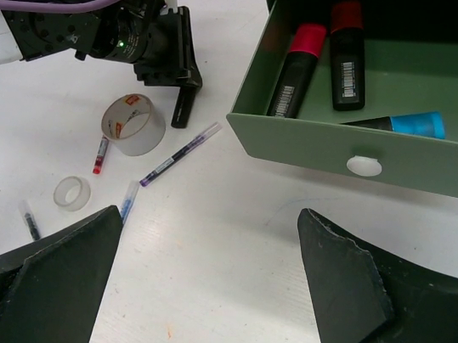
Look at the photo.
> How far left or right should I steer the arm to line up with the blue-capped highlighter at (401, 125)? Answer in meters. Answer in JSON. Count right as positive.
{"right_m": 0.13}
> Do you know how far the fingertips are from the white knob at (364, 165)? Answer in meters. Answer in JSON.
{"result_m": 0.12}
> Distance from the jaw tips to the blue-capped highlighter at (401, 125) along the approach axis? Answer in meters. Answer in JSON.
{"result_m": 0.09}
